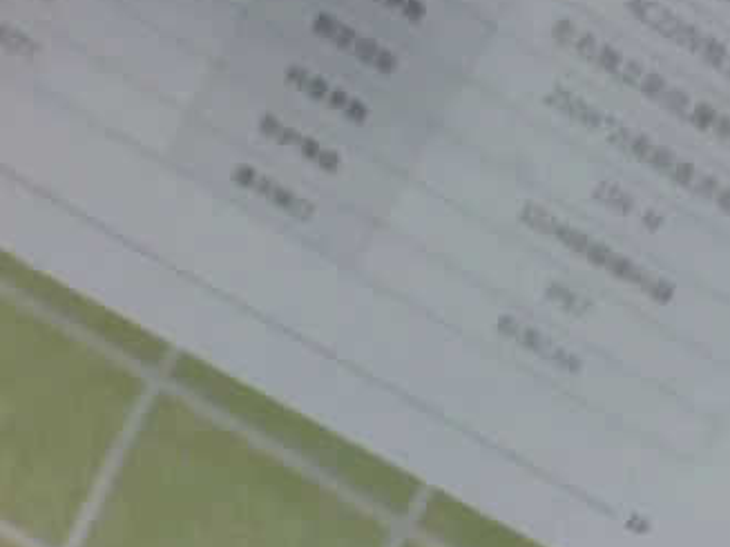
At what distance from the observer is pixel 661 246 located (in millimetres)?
203

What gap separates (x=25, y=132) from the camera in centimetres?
21.5

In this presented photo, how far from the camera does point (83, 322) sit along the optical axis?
0.769ft

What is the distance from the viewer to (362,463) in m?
0.228

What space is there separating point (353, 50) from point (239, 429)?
0.068 meters

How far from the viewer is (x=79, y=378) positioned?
23.7cm

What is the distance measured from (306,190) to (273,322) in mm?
22

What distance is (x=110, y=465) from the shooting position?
0.239 meters

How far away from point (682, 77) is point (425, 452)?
2.77 inches

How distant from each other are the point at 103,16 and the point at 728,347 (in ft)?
0.351

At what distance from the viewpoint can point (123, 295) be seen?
0.219 m

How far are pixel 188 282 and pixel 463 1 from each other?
6.1cm

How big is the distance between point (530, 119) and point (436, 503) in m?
0.068

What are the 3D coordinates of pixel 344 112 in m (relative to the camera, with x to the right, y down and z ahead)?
(-0.003, -0.024, 0.206)

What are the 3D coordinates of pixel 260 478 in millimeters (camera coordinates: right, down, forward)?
(-18, 35, 233)

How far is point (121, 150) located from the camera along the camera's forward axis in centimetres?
21.3

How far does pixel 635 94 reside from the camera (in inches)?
7.87

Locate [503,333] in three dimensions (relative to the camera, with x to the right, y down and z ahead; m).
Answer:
(0.021, 0.009, 0.209)
